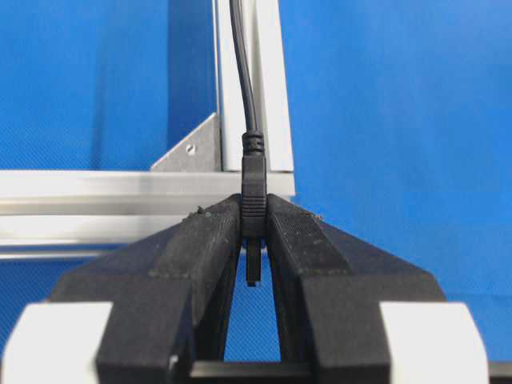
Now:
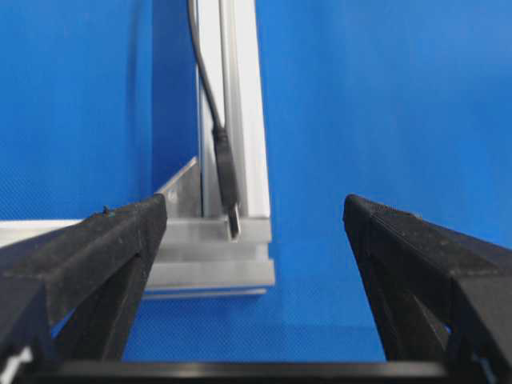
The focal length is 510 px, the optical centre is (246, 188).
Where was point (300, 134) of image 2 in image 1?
[322, 97]
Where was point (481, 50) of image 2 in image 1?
[507, 17]
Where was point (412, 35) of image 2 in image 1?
[436, 1]
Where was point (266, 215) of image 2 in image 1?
[290, 169]
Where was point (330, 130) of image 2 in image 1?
[353, 93]
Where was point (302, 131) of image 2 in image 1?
[324, 94]
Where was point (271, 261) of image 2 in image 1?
hidden
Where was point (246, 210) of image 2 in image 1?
[269, 163]
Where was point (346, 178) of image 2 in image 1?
[369, 141]
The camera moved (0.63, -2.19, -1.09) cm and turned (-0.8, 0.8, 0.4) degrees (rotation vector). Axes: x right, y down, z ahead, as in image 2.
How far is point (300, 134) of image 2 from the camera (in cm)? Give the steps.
In image 1: (322, 97)
Lens distortion: small
With the camera's turn undone = (322, 97) rotated by (0.8, -0.8, -0.4) degrees = (314, 89)
Parallax in y = 89 - 134 = -45 px
Pixels from centre = 89 - 188 = -99 px
Depth = (focal length * move down - pixels from centre * move ahead) / parallax = (510 * (-2.19) - (-99) * (-1.09)) / (-45) = (-1116.9 - 107.91) / (-45) = -1224.81 / (-45) = 27.2 cm
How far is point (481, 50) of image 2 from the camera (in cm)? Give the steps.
In image 1: (507, 17)
Lens distortion: small
With the camera's turn undone = (507, 17) rotated by (0.8, -0.8, -0.4) degrees = (498, 8)
Parallax in y = 8 - 50 = -42 px
Pixels from centre = 8 - 188 = -180 px
Depth = (focal length * move down - pixels from centre * move ahead) / parallax = (510 * (-2.19) - (-180) * (-1.09)) / (-42) = (-1116.9 - 196.2) / (-42) = -1313.1 / (-42) = 31.3 cm
